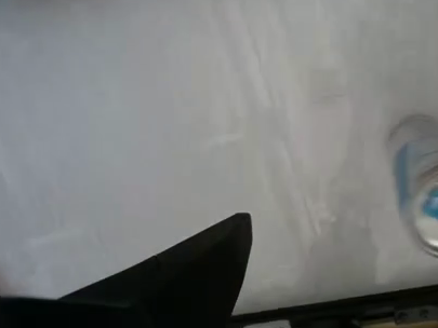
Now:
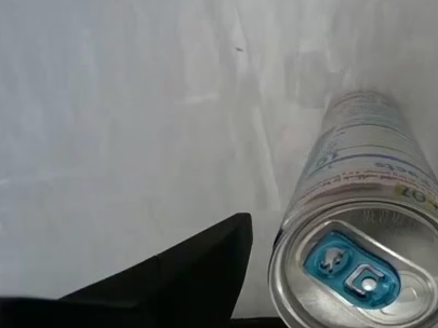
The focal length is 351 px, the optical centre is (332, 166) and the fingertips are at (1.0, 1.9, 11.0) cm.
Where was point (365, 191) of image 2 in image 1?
out of view
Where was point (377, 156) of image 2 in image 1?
out of view
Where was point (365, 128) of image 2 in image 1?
[432, 138]
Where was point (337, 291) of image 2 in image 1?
out of view
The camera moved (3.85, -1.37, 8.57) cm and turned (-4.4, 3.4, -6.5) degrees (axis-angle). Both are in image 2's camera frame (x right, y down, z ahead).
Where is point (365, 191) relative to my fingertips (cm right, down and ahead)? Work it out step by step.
Same point in image 1: out of view, so can't triangulate
Depth by eye ≈ 8.5 cm
Right of the camera = (x − centre x) × depth / focal length = (365 − 332) × 8.5 / 351 = 0.8 cm
Down from the camera = (y − centre y) × depth / focal length = (191 − 166) × 8.5 / 351 = 0.6 cm
From the fingertips = (right, down, depth) − fingertips = (0.8, 0.6, 8.5) − (1.0, 1.9, 11.0) = (-0.2, -1.3, -2.5) cm
Between the fingers? no
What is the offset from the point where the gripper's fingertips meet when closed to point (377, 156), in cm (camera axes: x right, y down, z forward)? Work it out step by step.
Same point in image 1: out of view, so can't triangulate
Depth by eye ≈ 10.1 cm
Right of the camera = (x − centre x) × depth / focal length = (377 − 332) × 10.1 / 351 = 1.3 cm
Down from the camera = (y − centre y) × depth / focal length = (156 − 166) × 10.1 / 351 = -0.3 cm
From the fingertips = (right, down, depth) − fingertips = (1.3, -0.3, 10.1) − (1.0, 1.9, 11.0) = (0.3, -2.2, -0.9) cm
Between the fingers? no
